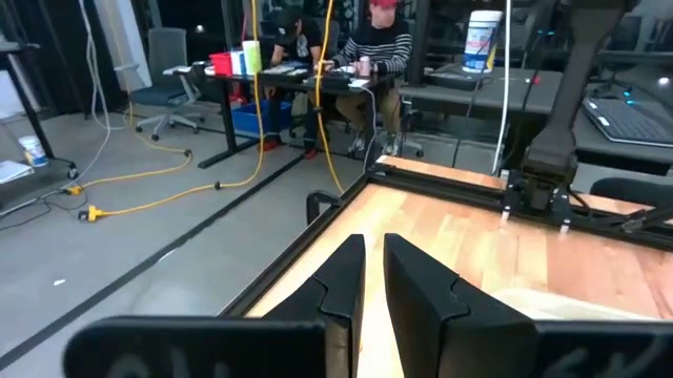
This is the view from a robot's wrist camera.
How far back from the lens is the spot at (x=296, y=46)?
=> About 2.69 m
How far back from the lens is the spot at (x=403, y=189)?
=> About 0.81 m
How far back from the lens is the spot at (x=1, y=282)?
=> About 1.78 m
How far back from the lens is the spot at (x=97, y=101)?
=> About 4.24 m
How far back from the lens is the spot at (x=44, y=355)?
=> About 1.40 m
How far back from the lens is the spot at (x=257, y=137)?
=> About 3.68 m
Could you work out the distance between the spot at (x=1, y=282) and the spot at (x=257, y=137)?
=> About 2.36 m
